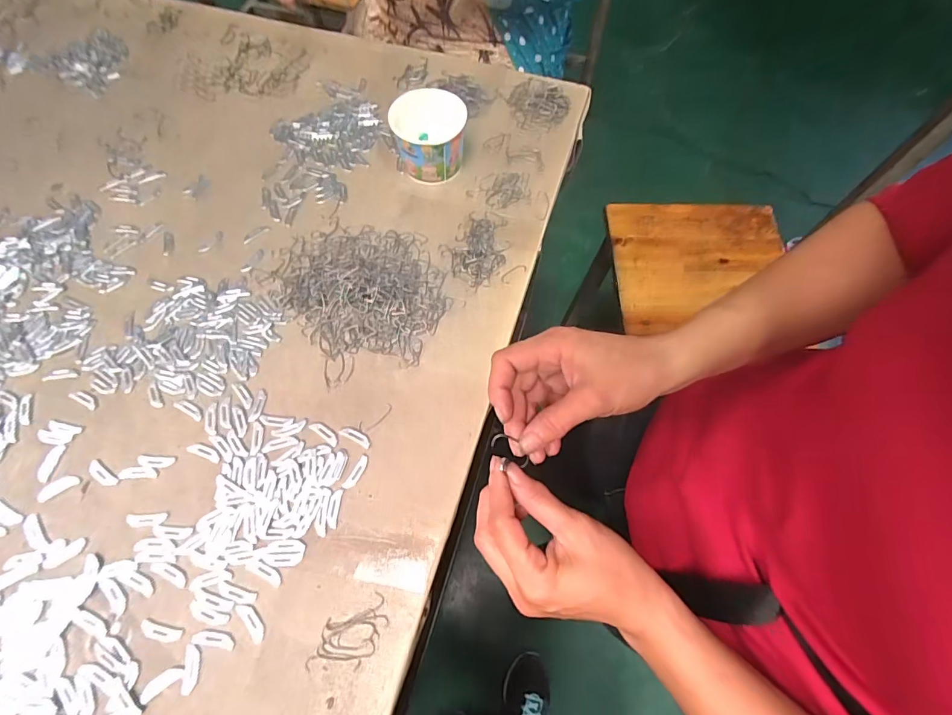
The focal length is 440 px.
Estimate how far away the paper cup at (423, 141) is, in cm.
56.5
